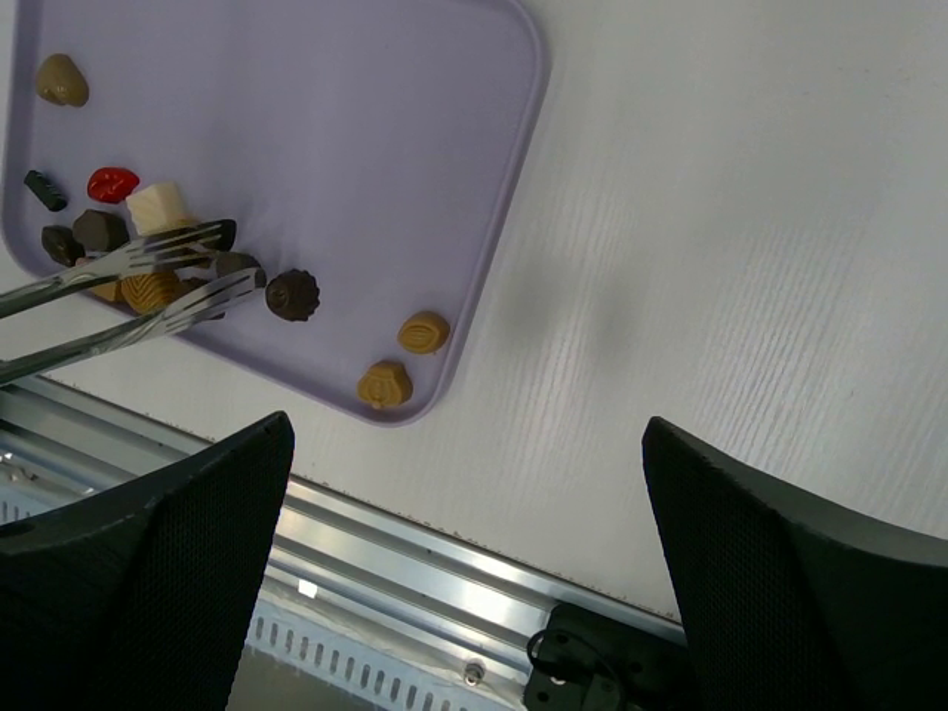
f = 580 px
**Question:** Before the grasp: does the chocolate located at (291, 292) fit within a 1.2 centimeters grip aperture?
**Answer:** No.

